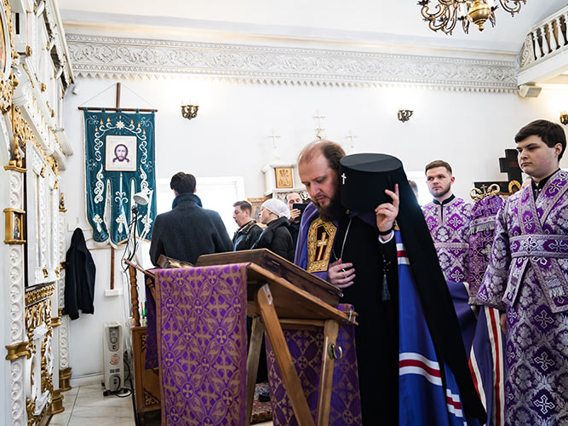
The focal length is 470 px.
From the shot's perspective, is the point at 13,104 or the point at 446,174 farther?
the point at 446,174

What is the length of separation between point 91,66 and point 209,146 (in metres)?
1.99

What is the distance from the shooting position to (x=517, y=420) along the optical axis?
245cm

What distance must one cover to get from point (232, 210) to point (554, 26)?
6.34m

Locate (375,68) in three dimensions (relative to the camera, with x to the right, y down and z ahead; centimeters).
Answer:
(153, -243, 798)

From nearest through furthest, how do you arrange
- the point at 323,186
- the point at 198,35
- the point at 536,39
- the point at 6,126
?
the point at 323,186, the point at 6,126, the point at 198,35, the point at 536,39

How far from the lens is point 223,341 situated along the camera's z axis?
1.44 metres

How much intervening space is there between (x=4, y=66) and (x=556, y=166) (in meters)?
2.99

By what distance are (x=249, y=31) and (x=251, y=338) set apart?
6396mm

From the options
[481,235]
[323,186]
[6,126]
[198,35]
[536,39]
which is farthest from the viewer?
[536,39]

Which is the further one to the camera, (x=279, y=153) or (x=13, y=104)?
(x=279, y=153)

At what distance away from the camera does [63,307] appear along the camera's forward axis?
588 centimetres

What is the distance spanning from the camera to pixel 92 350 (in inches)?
236

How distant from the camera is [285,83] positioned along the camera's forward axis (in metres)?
7.53

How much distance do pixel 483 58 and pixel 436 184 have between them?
18.2 feet

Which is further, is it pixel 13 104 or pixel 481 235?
pixel 481 235

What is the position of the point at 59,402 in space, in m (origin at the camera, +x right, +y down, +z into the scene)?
(-2.14, 1.80, 4.39)

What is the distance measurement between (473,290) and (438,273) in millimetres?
2385

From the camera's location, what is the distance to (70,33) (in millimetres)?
6567

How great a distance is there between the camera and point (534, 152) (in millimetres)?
2524

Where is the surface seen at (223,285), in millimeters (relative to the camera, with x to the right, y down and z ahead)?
(-185, 222, 1426)

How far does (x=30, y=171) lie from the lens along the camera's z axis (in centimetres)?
325

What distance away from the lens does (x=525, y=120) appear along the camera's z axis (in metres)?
8.70
